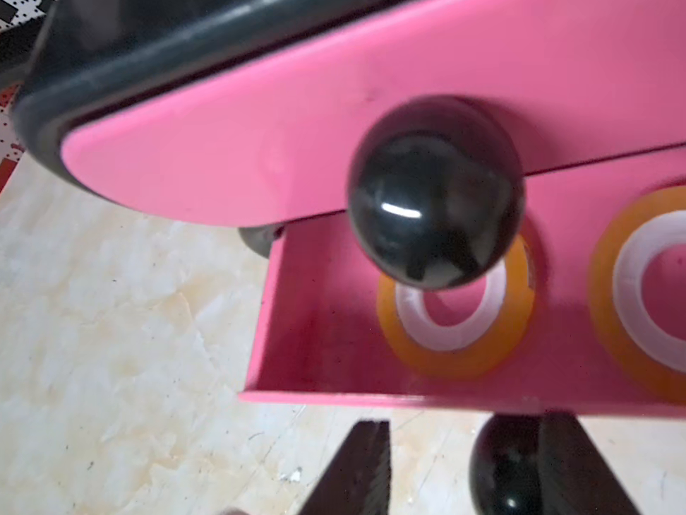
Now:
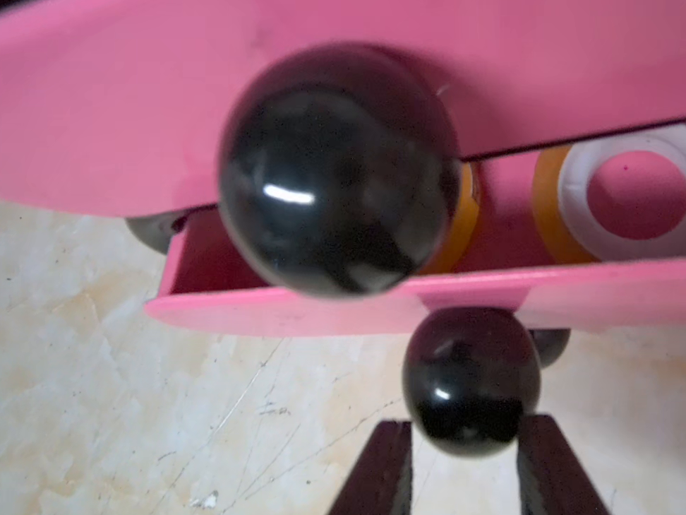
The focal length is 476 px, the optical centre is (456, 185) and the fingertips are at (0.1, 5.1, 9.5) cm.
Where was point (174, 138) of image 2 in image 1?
[296, 167]
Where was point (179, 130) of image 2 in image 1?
[301, 161]
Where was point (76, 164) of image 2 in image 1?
[220, 195]
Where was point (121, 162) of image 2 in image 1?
[254, 193]
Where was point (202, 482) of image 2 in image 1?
[287, 459]
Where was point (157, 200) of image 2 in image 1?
[271, 214]
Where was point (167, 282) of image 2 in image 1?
[269, 284]
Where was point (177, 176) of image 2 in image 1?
[287, 195]
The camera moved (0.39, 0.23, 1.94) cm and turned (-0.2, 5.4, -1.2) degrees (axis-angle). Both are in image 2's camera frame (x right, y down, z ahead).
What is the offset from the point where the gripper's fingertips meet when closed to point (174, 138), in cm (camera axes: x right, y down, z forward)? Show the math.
In image 1: (296, 167)
Lens distortion: small
With the camera's turn undone = (296, 167) rotated by (0.2, -5.4, 1.2) degrees = (245, 161)
Parallax in x = 245 - 174 = 71 px
Pixels from centre = 245 - 456 = -211 px
Depth = (focal length * move right - pixels from centre * move ahead) / parallax = (476 * 0.39 - (-211) * 1.94) / 71 = (185.64 - (-409.34)) / 71 = 594.98 / 71 = 8.4 cm
Right of the camera = (x - centre x) * depth / focal length = (174 - 456) * 8.4 / 476 = -5.0 cm
Down from the camera = (y - centre y) * depth / focal length = (138 - 185) * 8.4 / 476 = -0.8 cm
From the fingertips = (right, down, depth) - fingertips = (-5.0, -0.8, 8.4) - (0.1, 5.1, 9.5) = (-5.1, -5.9, -1.1) cm
Between the fingers? no
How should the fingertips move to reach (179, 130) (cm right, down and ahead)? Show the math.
In image 1: (301, 161)
Lens distortion: small
With the camera's turn undone = (301, 161) rotated by (0.2, -5.4, 1.2) degrees = (250, 155)
Parallax in x = 250 - 179 = 71 px
Pixels from centre = 250 - 456 = -206 px
Depth = (focal length * move right - pixels from centre * move ahead) / parallax = (476 * 0.39 - (-206) * 1.94) / 71 = (185.64 - (-399.64)) / 71 = 585.28 / 71 = 8.2 cm
Right of the camera = (x - centre x) * depth / focal length = (179 - 456) * 8.2 / 476 = -4.8 cm
Down from the camera = (y - centre y) * depth / focal length = (130 - 185) * 8.2 / 476 = -0.9 cm
From the fingertips = (right, down, depth) - fingertips = (-4.8, -0.9, 8.2) - (0.1, 5.1, 9.5) = (-4.9, -6.0, -1.3) cm
Between the fingers? no
